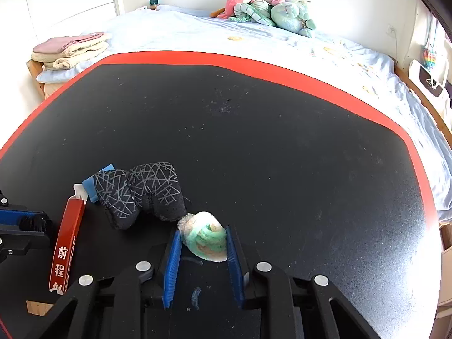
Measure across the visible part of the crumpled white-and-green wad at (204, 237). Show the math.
Actual span ≈ 2.5 cm
Endpoints: (191, 251), (220, 223)
Span in the image = √((220 − 191)² + (251 − 223)²) = 40 px
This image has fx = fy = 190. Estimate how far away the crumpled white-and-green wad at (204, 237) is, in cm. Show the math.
Depth = focal length × actual span ÷ span in the image = 190 × 2.5 ÷ 40 = 11.9 cm
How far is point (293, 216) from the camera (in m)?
0.134
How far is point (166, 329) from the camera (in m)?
0.095
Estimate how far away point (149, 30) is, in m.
0.683
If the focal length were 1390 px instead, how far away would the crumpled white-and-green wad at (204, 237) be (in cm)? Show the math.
Depth = focal length × actual span ÷ span in the image = 1390 × 2.5 ÷ 40 = 86.9 cm
